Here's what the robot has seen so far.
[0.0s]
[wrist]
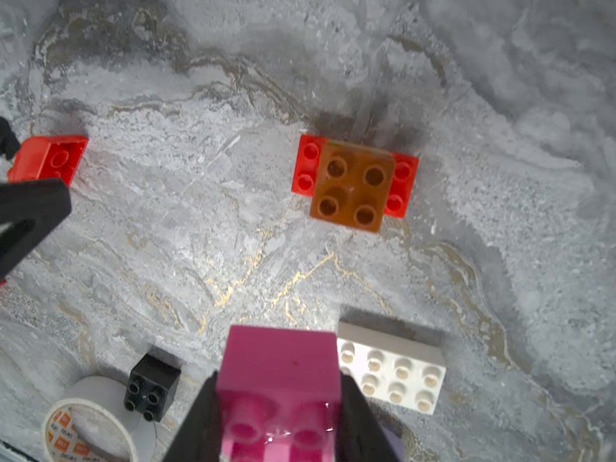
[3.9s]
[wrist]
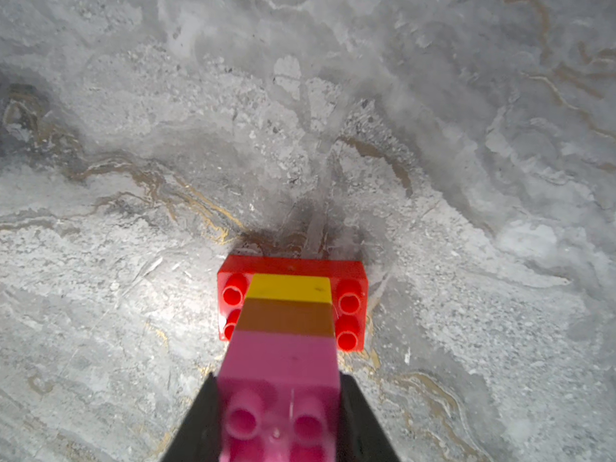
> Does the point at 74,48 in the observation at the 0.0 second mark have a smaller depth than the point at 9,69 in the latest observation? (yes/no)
no
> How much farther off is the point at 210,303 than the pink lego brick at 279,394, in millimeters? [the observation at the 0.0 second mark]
152
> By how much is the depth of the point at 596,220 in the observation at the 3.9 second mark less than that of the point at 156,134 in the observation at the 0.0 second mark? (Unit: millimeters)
60
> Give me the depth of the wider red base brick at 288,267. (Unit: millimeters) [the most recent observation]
149
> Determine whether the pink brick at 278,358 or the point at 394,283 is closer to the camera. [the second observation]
pink brick at 278,358
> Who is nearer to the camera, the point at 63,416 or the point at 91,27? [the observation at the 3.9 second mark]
point at 91,27
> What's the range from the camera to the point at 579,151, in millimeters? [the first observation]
186
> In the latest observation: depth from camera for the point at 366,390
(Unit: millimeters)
176
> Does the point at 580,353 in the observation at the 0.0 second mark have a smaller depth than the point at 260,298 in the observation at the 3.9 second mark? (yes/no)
no
